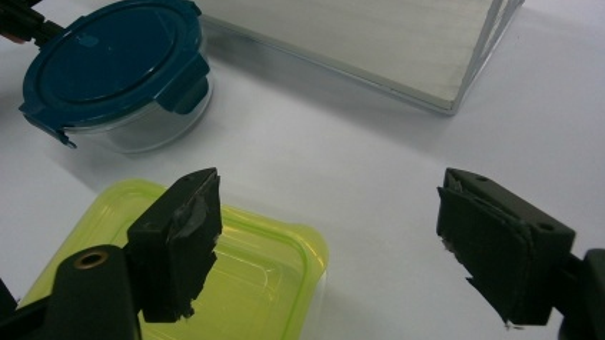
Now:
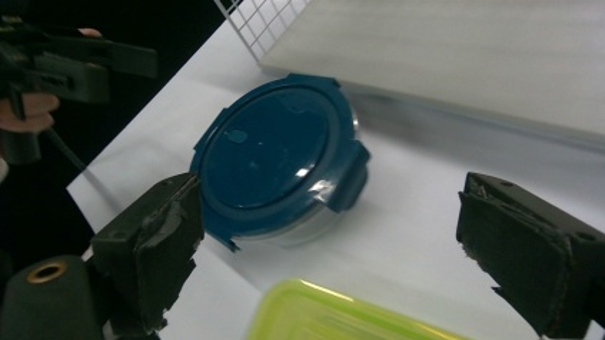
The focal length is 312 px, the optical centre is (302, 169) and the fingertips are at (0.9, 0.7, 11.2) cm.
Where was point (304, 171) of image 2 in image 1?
[144, 73]
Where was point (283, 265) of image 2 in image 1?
[125, 171]
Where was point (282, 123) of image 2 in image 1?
[135, 33]
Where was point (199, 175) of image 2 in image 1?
[40, 72]
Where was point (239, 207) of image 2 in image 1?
[74, 101]
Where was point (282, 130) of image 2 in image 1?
[133, 39]
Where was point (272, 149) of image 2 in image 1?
[119, 54]
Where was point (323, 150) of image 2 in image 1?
[167, 58]
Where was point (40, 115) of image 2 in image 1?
out of view
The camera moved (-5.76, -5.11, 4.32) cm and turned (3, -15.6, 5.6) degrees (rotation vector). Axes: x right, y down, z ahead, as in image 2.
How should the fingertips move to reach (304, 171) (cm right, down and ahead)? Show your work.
Same point in image 1: (144, 73)
Lens distortion: small
Without the rotation = (144, 73) rotated by (-3, 15.6, -5.6) degrees = (234, 109)
Parallax in x = 234 − 304 = -70 px
Pixels from centre = 234 − 302 = -68 px
Depth = (focal length × move right − pixels from centre × move ahead) / parallax = (312 × (-5.76) − (-68) × 4.32) / (-70) = (-1797.12 − (-293.76)) / (-70) = -1503.36 / (-70) = 21.5 cm
Right of the camera = (x − centre x) × depth / focal length = (304 − 302) × 21.5 / 312 = 0.1 cm
Down from the camera = (y − centre y) × depth / focal length = (171 − 169) × 21.5 / 312 = 0.1 cm
From the fingertips = (right, down, depth) − fingertips = (0.1, 0.1, 21.5) − (0.9, 0.7, 11.2) = (-0.8, -0.6, 10.3) cm
If I closed now, would that point be between the fingertips? no
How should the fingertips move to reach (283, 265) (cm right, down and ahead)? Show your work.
Same point in image 1: (125, 171)
Lens distortion: small
Without the rotation = (125, 171) rotated by (-3, 15.6, -5.6) degrees = (226, 198)
Parallax in y = 198 − 265 = -67 px
Pixels from centre = 198 − 169 = 29 px
Depth = (focal length × move down − pixels from centre × move ahead) / parallax = (312 × (-5.11) − 29 × 4.32) / (-67) = (-1594.32 − 125.28) / (-67) = -1719.6 / (-67) = 25.7 cm
Right of the camera = (x − centre x) × depth / focal length = (283 − 302) × 25.7 / 312 = -1.6 cm
Down from the camera = (y − centre y) × depth / focal length = (265 − 169) × 25.7 / 312 = 7.9 cm
From the fingertips = (right, down, depth) − fingertips = (-1.6, 7.9, 25.7) − (0.9, 0.7, 11.2) = (-2.5, 7.2, 14.5) cm
If I closed now, would that point be between the fingertips? no
